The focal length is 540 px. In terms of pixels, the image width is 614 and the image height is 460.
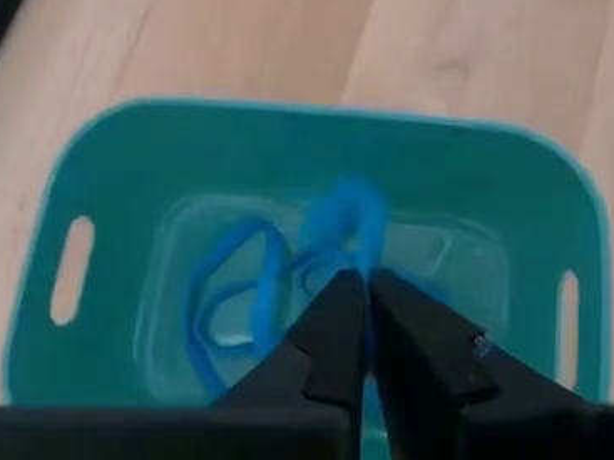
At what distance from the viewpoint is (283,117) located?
15.6 centimetres

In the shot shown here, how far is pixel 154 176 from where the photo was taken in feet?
0.621

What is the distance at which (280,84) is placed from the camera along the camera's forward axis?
22.3 centimetres

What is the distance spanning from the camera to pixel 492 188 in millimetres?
168

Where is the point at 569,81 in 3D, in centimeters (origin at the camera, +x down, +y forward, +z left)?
(-5.8, 20.7, -10.2)

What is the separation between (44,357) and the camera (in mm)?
156

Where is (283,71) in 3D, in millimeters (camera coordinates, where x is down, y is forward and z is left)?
(-66, 224, 10)

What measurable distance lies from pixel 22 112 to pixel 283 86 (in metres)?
0.116

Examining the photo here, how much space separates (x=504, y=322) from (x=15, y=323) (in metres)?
0.150

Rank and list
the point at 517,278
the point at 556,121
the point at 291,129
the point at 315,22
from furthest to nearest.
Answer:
1. the point at 315,22
2. the point at 556,121
3. the point at 517,278
4. the point at 291,129

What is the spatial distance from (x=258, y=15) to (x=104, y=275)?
0.128 m

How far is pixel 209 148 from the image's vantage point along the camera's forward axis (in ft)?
0.577

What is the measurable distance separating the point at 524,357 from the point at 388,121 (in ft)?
0.284

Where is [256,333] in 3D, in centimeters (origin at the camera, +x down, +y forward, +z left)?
(3.5, 18.5, 1.7)

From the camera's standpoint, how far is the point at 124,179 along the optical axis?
181 mm

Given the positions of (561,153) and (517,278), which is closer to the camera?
(561,153)

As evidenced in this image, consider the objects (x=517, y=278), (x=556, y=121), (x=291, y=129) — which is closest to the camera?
(x=291, y=129)

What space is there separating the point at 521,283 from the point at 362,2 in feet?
0.436

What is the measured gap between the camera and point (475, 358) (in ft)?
0.225

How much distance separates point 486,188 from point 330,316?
10.6cm

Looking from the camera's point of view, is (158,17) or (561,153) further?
(158,17)

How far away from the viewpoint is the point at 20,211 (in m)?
0.225

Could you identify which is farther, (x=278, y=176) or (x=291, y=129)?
(x=278, y=176)
